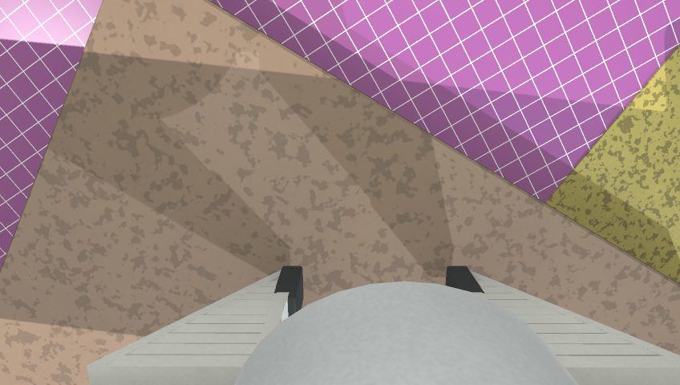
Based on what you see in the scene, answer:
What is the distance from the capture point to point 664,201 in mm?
159

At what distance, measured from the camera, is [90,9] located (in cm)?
14.0

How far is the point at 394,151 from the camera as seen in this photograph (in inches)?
4.97

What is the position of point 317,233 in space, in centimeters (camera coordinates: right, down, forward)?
(-0.7, 1.4, 13.4)

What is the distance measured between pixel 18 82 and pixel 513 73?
0.180 m

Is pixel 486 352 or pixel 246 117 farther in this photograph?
pixel 246 117

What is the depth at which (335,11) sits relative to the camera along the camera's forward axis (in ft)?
0.461

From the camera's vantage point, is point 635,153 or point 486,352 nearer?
point 486,352

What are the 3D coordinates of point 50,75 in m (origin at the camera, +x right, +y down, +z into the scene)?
(-0.105, -0.042, 0.146)

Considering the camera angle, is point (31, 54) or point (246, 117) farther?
point (31, 54)

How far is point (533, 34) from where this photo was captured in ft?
0.468

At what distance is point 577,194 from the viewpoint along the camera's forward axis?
158 mm

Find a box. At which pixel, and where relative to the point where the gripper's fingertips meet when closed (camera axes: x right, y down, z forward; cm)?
(258, 188), offset (-3.8, -3.1, -0.5)

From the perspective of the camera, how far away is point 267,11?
14.0 cm

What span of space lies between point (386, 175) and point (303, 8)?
66 mm

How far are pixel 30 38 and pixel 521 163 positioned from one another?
0.186m

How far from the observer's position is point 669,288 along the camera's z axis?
140 mm

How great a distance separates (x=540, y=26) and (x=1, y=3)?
0.188 m
